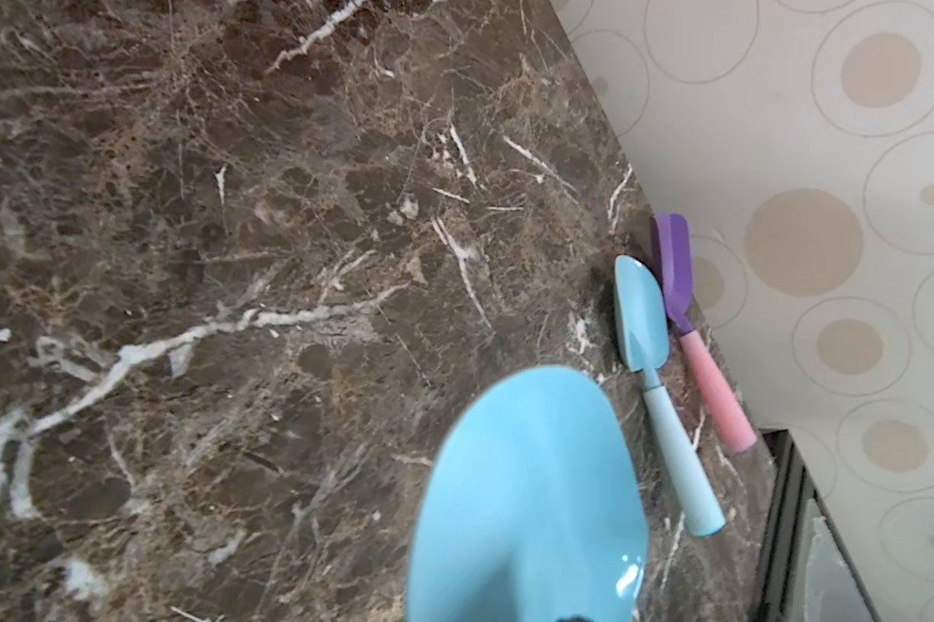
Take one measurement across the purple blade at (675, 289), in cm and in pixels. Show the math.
True span ≈ 9.8 cm
Edge pixels: (668, 214), (679, 332)
Span in pixels = √((679 − 668)² + (332 − 214)²) = 119 px
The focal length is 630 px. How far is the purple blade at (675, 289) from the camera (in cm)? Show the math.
Depth = focal length × true span ÷ span in pixels = 630 × 9.8 ÷ 119 = 51.9 cm
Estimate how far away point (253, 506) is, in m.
0.245
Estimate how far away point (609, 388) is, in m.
0.458
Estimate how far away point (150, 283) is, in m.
0.242
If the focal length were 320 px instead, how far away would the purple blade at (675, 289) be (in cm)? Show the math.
Depth = focal length × true span ÷ span in pixels = 320 × 9.8 ÷ 119 = 26.4 cm
